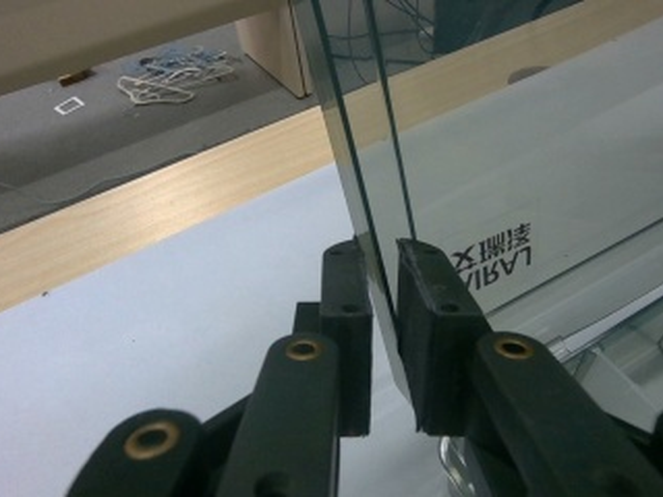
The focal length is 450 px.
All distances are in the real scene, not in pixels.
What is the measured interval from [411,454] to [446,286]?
8.5 centimetres

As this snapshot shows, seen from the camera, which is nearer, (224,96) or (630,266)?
(630,266)

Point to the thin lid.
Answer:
(579, 164)

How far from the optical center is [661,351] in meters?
0.15

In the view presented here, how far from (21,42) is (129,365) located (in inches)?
52.66

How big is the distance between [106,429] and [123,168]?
145.2 centimetres

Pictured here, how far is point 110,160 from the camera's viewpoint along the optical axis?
149.8 centimetres

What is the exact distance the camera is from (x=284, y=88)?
170.2 centimetres

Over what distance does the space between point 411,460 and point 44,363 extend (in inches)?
6.01

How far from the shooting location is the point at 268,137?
324 millimetres

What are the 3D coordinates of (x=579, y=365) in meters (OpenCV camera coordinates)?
(0.061, 0.029, 0.108)

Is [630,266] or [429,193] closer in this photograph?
[429,193]

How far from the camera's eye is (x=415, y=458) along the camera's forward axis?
0.473 ft

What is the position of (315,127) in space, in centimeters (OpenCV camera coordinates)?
(-1.1, -8.8, 32.5)

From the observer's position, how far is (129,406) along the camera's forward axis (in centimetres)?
16.9

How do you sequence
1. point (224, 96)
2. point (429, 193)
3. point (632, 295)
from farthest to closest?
1. point (224, 96)
2. point (632, 295)
3. point (429, 193)

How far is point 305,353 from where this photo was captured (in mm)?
73

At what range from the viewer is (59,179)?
1.46 m
